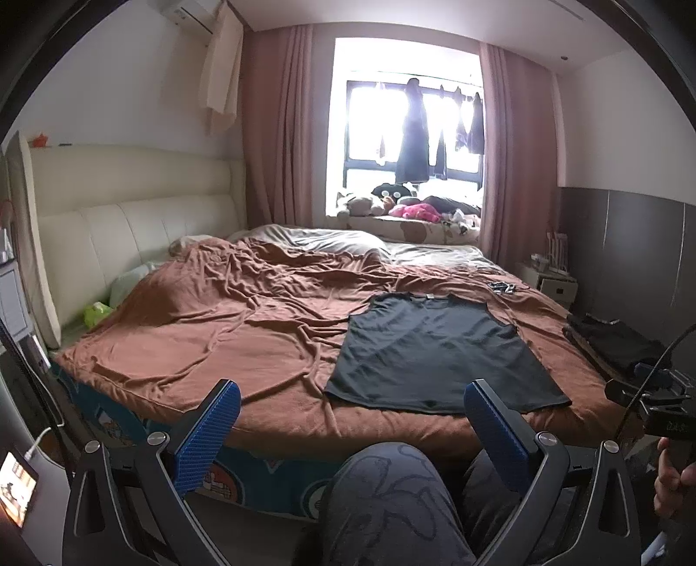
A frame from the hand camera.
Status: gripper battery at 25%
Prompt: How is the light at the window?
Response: Very bright and overexposed

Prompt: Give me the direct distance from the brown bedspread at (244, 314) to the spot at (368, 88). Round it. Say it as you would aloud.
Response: Eighty-eight inches.

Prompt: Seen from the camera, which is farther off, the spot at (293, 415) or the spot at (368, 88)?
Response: The spot at (368, 88).

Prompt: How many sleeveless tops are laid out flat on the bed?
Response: There is one sleeveless top laid out flat.

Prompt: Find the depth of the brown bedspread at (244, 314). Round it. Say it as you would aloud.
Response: Thirty inches.

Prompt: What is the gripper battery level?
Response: 25%

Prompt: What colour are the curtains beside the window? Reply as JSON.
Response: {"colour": "pink"}

